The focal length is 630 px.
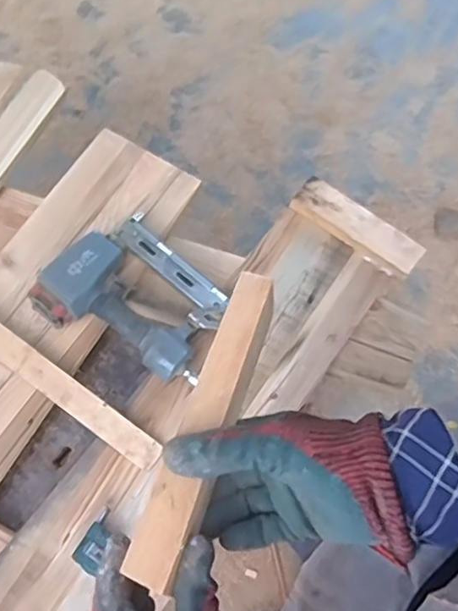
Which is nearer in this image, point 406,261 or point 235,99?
point 406,261

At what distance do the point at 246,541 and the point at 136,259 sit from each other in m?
0.64

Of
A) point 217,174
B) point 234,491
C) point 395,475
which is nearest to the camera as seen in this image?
point 395,475

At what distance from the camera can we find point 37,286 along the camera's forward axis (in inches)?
35.06

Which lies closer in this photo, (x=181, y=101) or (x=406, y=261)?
(x=406, y=261)

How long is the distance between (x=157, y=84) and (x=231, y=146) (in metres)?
0.28

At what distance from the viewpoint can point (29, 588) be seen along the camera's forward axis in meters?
0.83

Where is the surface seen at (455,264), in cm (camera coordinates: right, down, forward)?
(56.7, -9.9, 165.8)

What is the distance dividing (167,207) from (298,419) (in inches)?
27.44

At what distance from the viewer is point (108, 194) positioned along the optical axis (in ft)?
3.43

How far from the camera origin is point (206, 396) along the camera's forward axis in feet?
1.36

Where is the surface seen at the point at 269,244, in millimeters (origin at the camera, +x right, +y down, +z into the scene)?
(64, -95, 1031)

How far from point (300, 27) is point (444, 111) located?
1.533ft

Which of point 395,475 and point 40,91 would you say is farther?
point 40,91

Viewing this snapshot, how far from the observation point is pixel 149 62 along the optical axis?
1.80m

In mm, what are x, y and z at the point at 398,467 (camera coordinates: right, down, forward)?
(96, 93, 363)

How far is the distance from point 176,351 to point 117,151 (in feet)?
1.23

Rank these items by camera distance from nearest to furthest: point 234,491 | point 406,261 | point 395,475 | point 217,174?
1. point 395,475
2. point 234,491
3. point 406,261
4. point 217,174

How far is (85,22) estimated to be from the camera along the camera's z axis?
1876 millimetres

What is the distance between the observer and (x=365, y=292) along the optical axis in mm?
990

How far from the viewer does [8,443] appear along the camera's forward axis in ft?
2.95

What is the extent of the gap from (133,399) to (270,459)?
59.1 cm

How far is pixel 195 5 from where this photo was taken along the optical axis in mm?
1904
